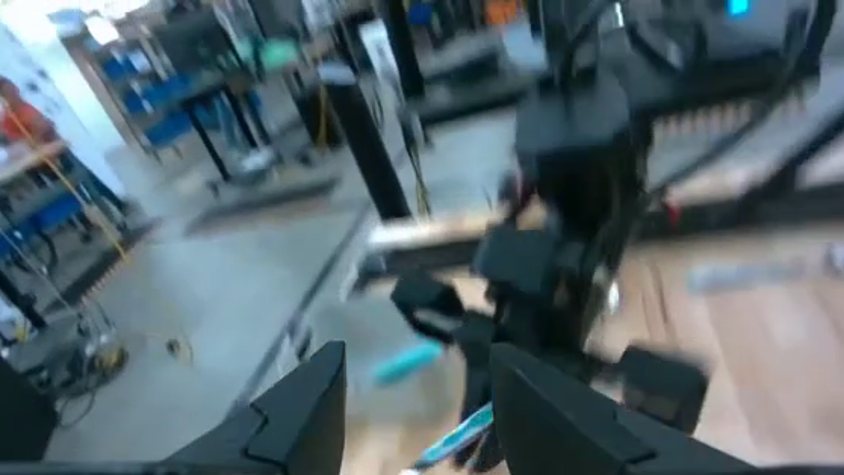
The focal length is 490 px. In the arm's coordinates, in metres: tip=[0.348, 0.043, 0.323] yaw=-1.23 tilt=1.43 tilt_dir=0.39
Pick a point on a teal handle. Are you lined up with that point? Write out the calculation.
Teal handle: pixel (449, 440)
Going straight down, the gripper lands: below the image
Error right in the image ~ -0.017 m
Error up in the image ~ 0.115 m
Image right, in the arm's axes = (cos(yaw), sin(yaw)) = (cos(-1.23), sin(-1.23)) = (0.334, -0.942)
Image up, in the arm's axes = (-sin(yaw), cos(yaw)) = (0.942, 0.334)
Move = error right * image right + error up * image up = -0.017 * (0.334, -0.942) + 0.115 * (0.942, 0.334) = (0.103, 0.054) m
New position = tip + move = (0.348, 0.043) + (0.103, 0.054) = (0.451, 0.097) m
Length of the move = sqrt(0.103**2 + 0.054**2) = 0.116 m
Lined up (within 0.02 m)? 0.116 >= 0.02, so no
